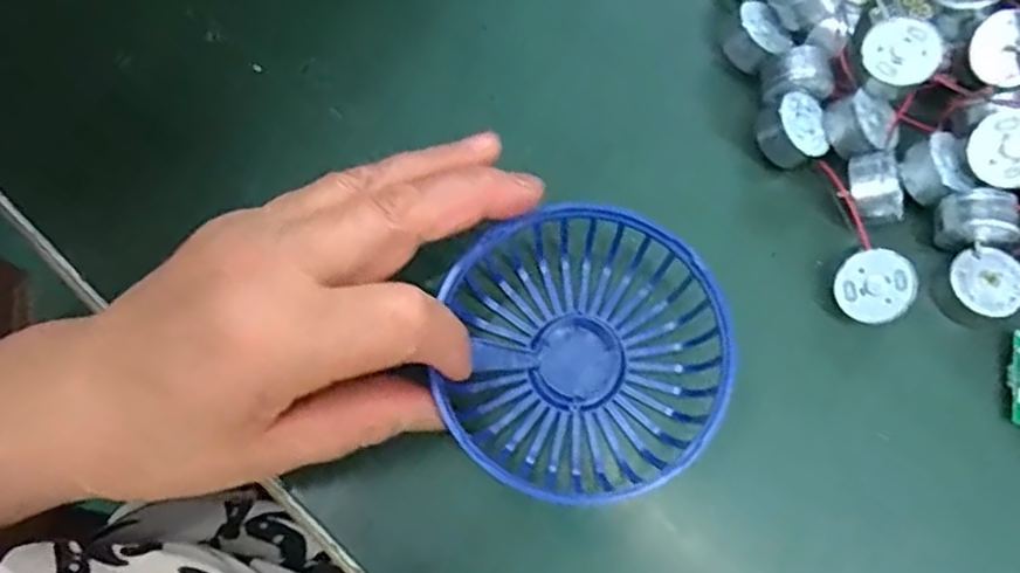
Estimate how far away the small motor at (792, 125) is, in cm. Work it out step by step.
Edges: (755, 141), (823, 112)
Real size ≈ 2.6 cm
Apparent size = √((823 - 755)² + (141 - 112)²) = 74 px
Focal length ≈ 730 px
Distance = focal length × real size / apparent size = 730 × 2.6 / 74 = 25.6 cm
